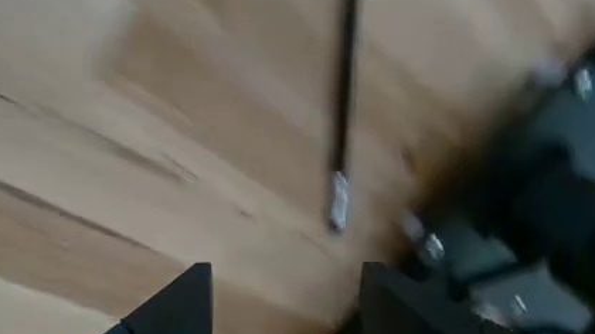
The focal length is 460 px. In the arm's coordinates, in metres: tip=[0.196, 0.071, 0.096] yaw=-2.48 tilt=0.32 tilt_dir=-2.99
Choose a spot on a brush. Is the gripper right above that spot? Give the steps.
Brush: at (344, 87)
Going straight down, the gripper lands at: (203, 120)
Error right in the picture ≈ 0.070 m
Error up in the picture ≈ 0.008 m
Picture right, in the arm's axes = (cos(yaw), sin(yaw)) = (cos(-2.48), sin(-2.48)) = (-0.789, -0.614)
Picture up, in the arm's axes = (-sin(yaw), cos(yaw)) = (0.614, -0.789)
Move = error right × picture right + error up × picture up = 0.070 × (-0.789, -0.614) + 0.008 × (0.614, -0.789) = (-0.050, -0.049) m
New position = tip + move = (0.196, 0.071) + (-0.050, -0.049) = (0.146, 0.022) m
Length of the move = √((-0.050)² + (-0.049)²) = 0.070 m
Lined up (within 0.02 m)? 0.070 ≥ 0.02, so no
